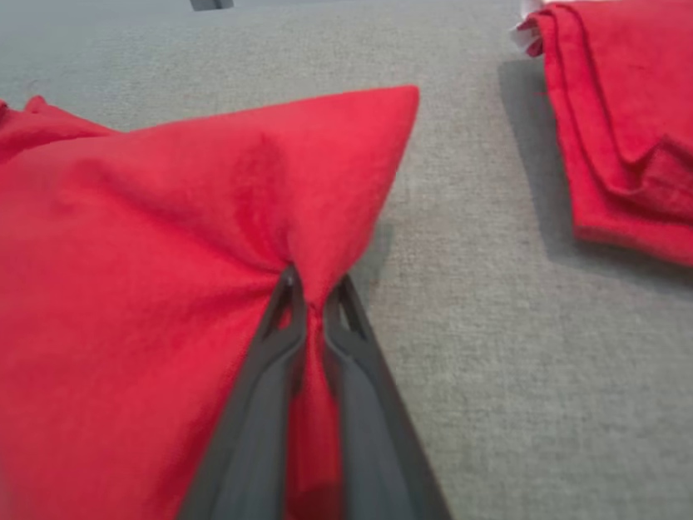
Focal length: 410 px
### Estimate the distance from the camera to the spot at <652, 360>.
about 13.9 cm

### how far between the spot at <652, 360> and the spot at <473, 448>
about 6.7 cm

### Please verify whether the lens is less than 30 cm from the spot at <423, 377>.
yes

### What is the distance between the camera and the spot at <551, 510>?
about 11.9 cm

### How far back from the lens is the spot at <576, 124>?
about 15.4 cm

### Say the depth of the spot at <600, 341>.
about 14.3 cm

